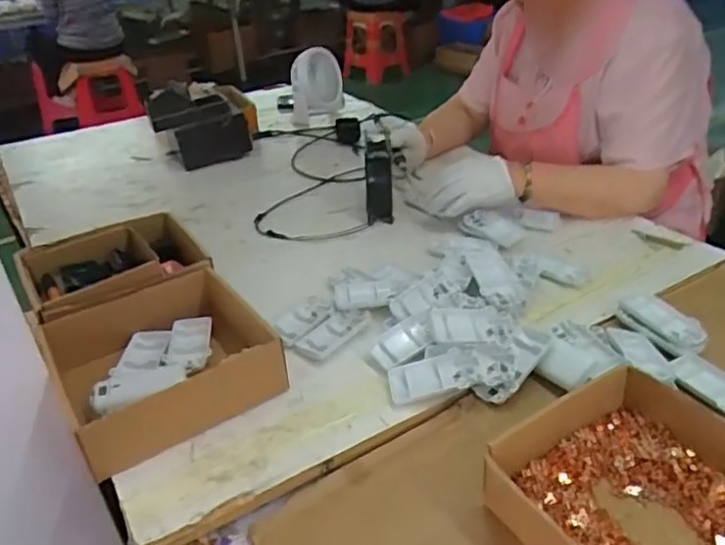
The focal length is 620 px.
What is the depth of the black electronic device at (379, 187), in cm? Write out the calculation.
Edge pixels: (377, 141), (380, 221)
Physical size: about 12.8 cm
Apparent size = sqrt((380 - 377)^2 + (221 - 141)^2) = 80 px
Distance from the camera = focal length * physical size / apparent size = 620 * 12.8 / 80 = 99.2 cm
